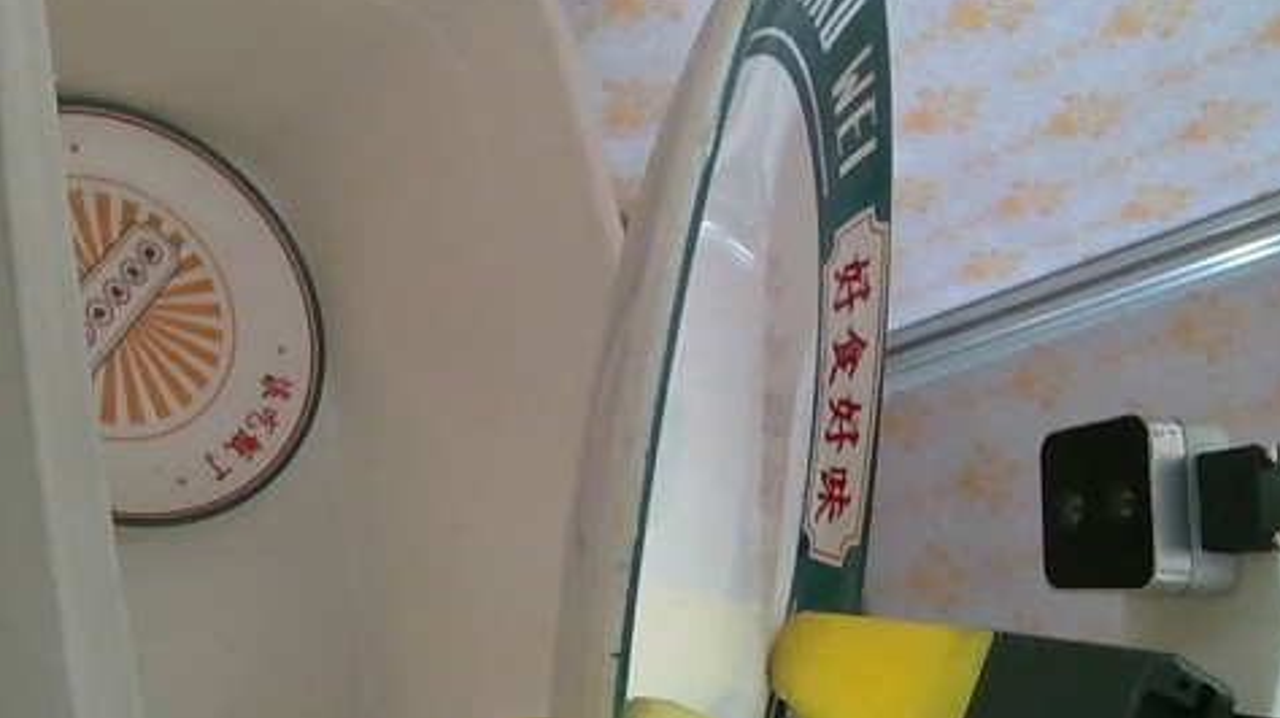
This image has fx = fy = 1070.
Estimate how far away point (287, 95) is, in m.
0.445
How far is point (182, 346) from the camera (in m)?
0.443
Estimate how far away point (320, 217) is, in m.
0.493
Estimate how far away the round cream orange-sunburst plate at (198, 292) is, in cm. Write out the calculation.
Actual size: about 16.7 cm
Edge pixels: (178, 131), (223, 512)
Size in pixels = sqrt((223 - 178)^2 + (512 - 131)^2) = 384 px
Distance = focal length * actual size / size in pixels = 1070 * 16.7 / 384 = 46.5 cm
